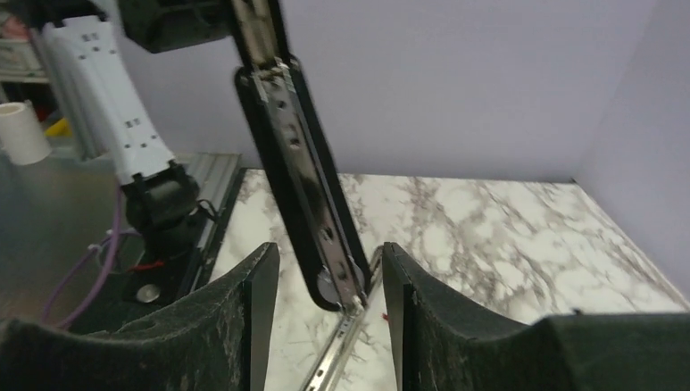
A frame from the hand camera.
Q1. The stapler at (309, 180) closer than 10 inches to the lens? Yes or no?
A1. Yes

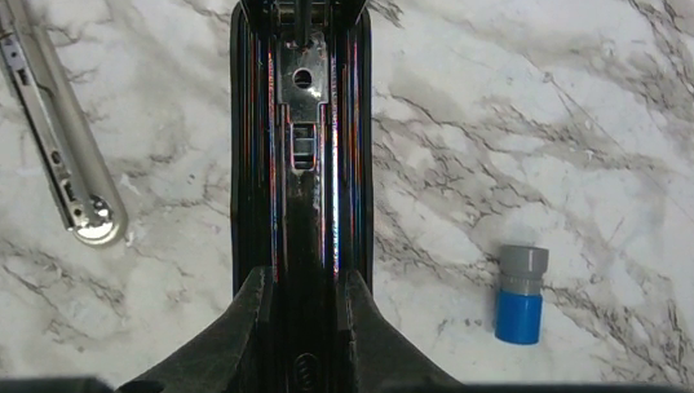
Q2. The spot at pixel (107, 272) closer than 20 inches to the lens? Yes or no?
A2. Yes

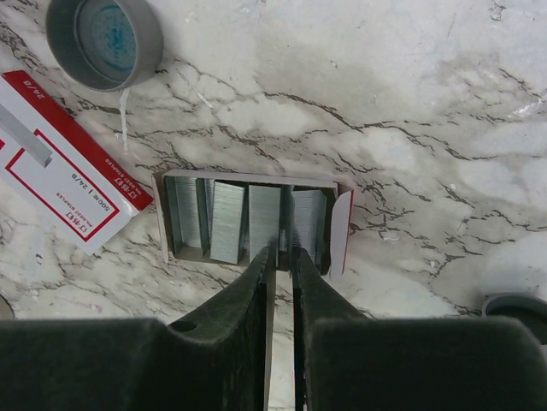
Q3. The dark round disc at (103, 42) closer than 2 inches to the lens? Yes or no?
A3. No

